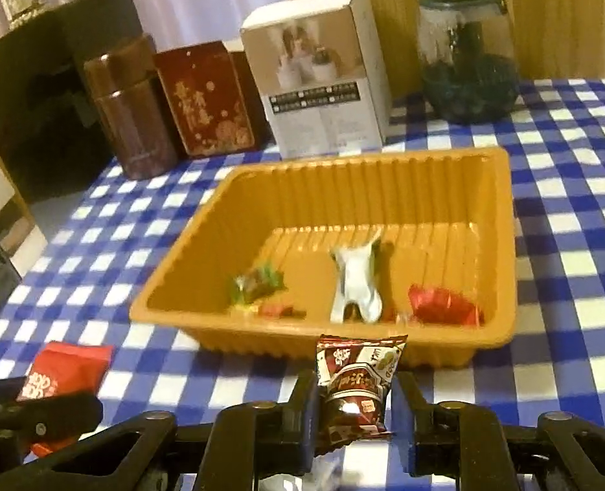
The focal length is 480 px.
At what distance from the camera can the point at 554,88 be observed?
1.961ft

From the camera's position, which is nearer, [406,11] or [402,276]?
[402,276]

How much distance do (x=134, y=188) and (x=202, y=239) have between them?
29.9 centimetres

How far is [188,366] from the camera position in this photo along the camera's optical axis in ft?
1.25

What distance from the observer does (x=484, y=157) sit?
38.9cm

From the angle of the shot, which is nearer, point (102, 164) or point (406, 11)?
point (406, 11)

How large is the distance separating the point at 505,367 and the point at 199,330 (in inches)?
8.72

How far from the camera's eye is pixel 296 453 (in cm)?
8.9

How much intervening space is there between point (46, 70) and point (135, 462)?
3.083ft

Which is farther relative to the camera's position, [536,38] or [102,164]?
[102,164]

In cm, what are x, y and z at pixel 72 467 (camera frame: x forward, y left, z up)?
(7.0, 4.0, -3.7)

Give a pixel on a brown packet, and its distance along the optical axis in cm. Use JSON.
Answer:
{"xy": [357, 383], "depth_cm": 13.7}

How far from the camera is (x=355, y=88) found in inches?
21.03

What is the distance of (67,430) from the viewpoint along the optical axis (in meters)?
0.17

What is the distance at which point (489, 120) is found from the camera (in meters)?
0.56

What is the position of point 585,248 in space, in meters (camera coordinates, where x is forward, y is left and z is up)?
(0.359, -0.237, -0.001)

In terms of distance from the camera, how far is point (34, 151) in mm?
917

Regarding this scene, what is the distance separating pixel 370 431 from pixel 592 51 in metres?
0.69
